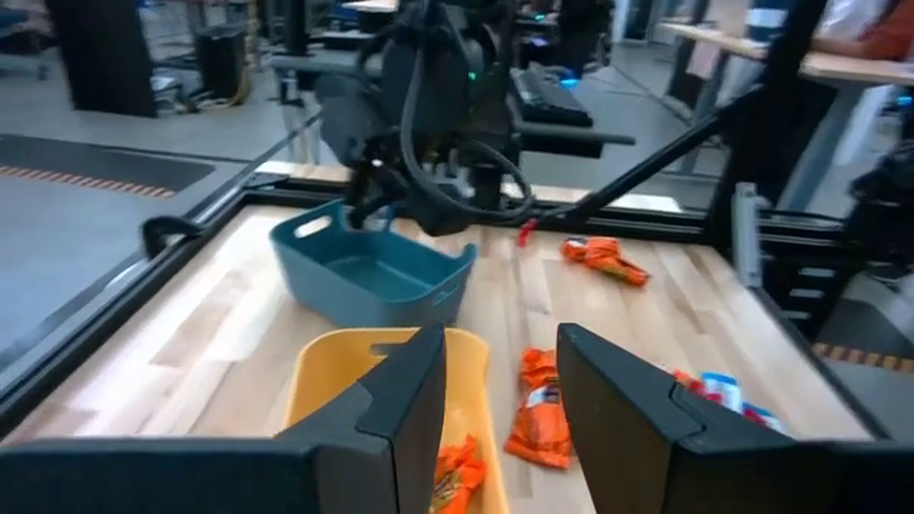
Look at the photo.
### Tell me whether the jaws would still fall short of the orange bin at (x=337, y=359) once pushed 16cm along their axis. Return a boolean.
True

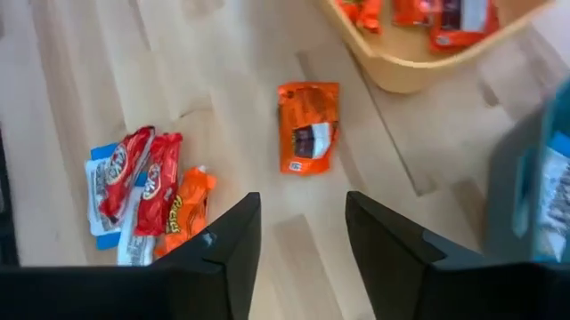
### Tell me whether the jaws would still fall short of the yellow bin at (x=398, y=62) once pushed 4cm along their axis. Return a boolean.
True

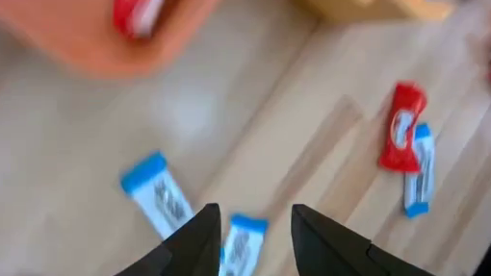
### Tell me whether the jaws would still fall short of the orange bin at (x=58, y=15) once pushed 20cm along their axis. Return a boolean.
False

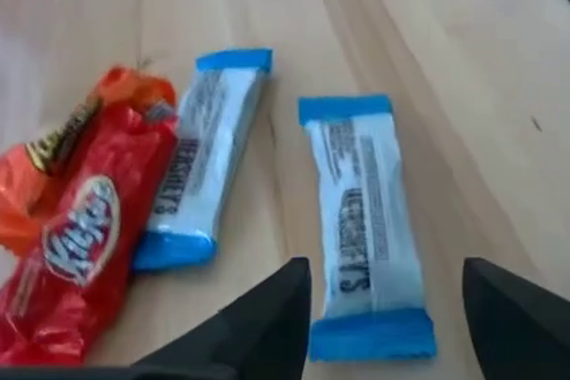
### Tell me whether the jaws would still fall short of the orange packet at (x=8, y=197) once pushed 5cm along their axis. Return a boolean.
False

